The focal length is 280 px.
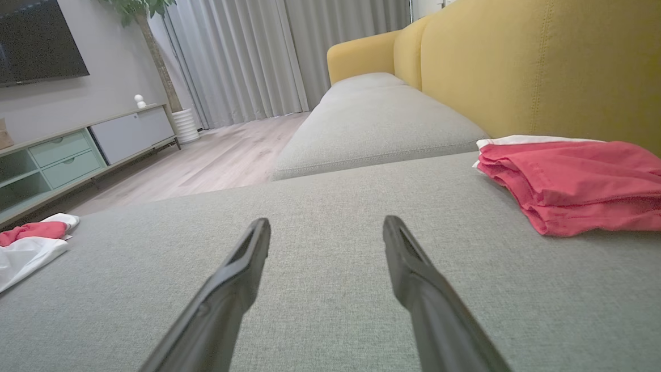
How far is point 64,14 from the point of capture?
226.1 cm

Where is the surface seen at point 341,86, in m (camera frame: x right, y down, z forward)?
(0.078, -0.718, 2.072)

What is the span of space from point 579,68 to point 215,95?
3.964 metres

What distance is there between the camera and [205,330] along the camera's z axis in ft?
0.202

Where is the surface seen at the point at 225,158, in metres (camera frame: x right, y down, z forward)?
(-0.864, -0.226, 2.301)

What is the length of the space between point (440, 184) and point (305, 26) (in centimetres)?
359.2

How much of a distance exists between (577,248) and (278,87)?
3799 mm

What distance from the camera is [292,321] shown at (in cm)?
20.9

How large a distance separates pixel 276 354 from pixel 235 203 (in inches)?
10.76

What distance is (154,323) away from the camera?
231 mm

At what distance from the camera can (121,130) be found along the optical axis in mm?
2272

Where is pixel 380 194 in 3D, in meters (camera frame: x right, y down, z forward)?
(0.064, 0.011, 0.362)

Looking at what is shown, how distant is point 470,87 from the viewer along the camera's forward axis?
0.837m

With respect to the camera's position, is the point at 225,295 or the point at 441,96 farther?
the point at 441,96

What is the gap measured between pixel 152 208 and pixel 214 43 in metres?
3.731

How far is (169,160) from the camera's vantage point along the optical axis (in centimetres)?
262.6

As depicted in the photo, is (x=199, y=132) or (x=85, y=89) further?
(x=199, y=132)

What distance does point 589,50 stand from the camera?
494mm

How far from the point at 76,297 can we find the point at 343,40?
3.660m

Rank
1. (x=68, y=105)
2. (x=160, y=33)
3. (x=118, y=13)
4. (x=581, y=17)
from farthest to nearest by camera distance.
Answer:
1. (x=160, y=33)
2. (x=118, y=13)
3. (x=68, y=105)
4. (x=581, y=17)

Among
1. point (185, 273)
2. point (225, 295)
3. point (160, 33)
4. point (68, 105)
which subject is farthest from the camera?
point (160, 33)

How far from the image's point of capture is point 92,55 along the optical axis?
247.2cm

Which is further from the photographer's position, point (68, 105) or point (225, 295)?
point (68, 105)
